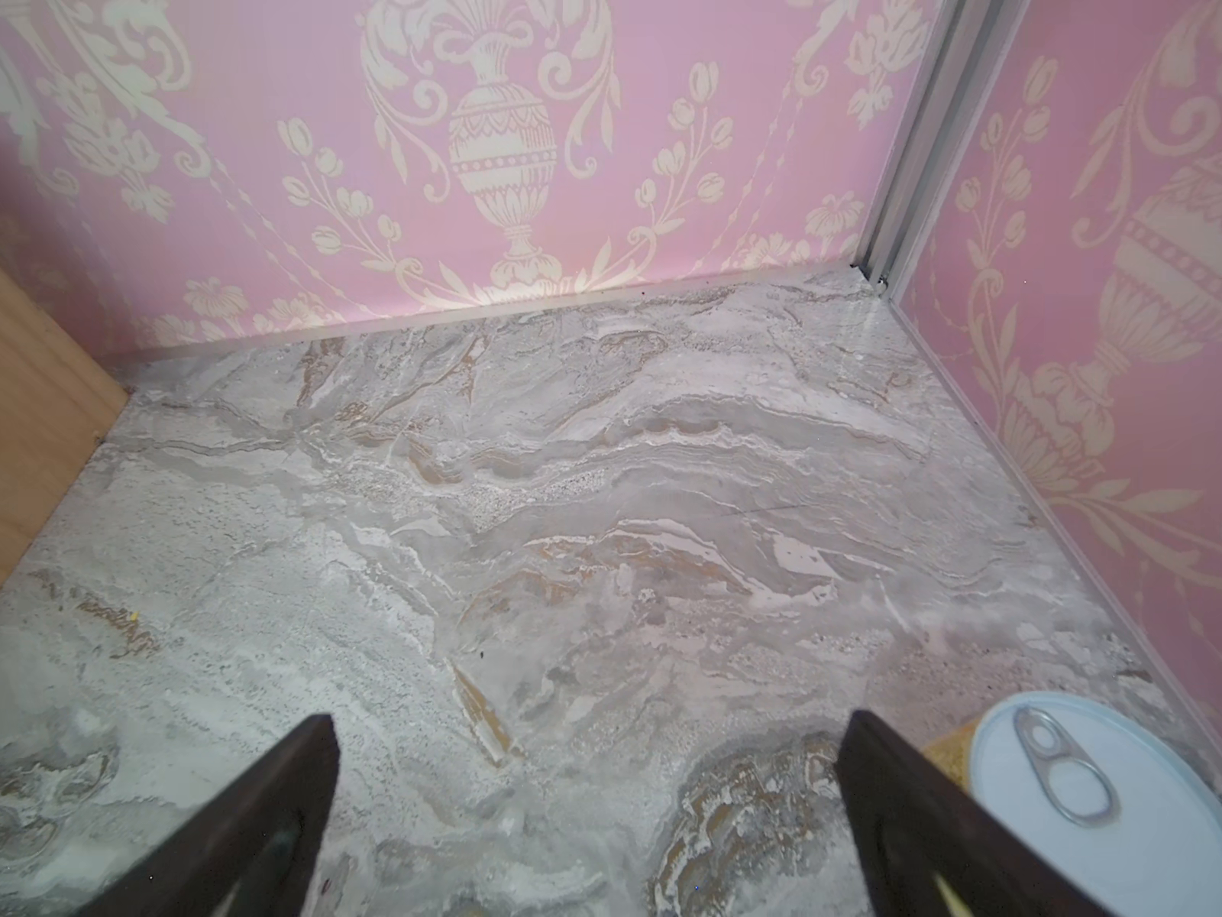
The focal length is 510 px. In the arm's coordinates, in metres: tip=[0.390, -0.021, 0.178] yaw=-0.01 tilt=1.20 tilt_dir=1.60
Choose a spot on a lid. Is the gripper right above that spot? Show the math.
Lid: pixel (1158, 857)
Spot straight below the gripper: (615, 858)
Offset right in the image: about 0.166 m
Offset up in the image: about -0.005 m
Image right, in the arm's axes = (cos(yaw), sin(yaw)) = (cos(-0.01), sin(-0.01)) = (1.000, -0.010)
Image up, in the arm's axes = (-sin(yaw), cos(yaw)) = (0.010, 1.000)
Move = offset right * image right + offset up * image up = 0.166 * (1.000, -0.010) + (-0.005) * (0.010, 1.000) = (0.166, -0.007) m
Target = tip + move = (0.390, -0.021) + (0.166, -0.007) = (0.556, -0.028) m
Distance to move = sqrt(0.166^2 + (-0.007)^2) = 0.166 m
Lined up (within 0.02 m)? 0.166 >= 0.02, so no
